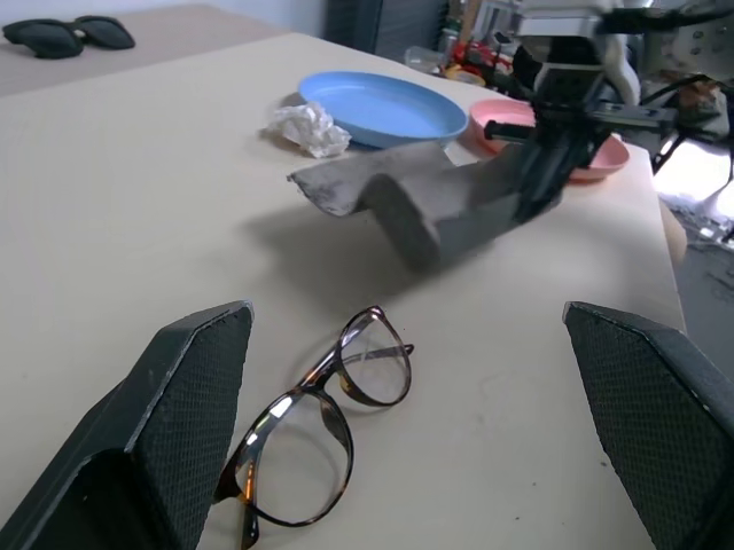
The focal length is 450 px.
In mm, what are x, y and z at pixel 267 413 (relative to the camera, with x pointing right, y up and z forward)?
(-42, -56, 190)

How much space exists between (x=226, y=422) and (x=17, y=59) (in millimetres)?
590

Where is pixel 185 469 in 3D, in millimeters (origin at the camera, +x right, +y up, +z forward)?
(-28, -29, 68)

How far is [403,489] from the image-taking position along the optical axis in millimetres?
189

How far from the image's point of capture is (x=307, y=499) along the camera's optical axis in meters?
0.179

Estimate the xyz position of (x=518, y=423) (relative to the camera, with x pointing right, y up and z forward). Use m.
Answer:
(0.076, -0.072, 0.226)

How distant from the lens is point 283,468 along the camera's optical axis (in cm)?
18.7

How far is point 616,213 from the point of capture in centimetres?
44.9

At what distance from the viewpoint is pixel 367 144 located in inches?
17.57

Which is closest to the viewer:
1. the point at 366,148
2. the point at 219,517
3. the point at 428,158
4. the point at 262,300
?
the point at 219,517

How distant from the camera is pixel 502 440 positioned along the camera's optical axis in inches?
8.53

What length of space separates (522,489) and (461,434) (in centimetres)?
3.4

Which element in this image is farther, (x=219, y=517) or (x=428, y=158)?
(x=428, y=158)

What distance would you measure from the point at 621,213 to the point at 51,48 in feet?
2.077

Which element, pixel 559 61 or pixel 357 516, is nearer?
pixel 357 516

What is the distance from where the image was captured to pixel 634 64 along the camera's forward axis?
0.914 ft

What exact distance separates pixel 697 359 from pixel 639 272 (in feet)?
1.126

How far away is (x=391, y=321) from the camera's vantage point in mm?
267

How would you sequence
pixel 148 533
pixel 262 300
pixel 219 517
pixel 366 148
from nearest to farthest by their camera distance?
1. pixel 148 533
2. pixel 219 517
3. pixel 262 300
4. pixel 366 148

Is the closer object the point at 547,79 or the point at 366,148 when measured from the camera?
the point at 547,79

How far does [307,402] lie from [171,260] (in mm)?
127

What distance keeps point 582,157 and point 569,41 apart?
0.076m

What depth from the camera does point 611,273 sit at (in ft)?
1.169
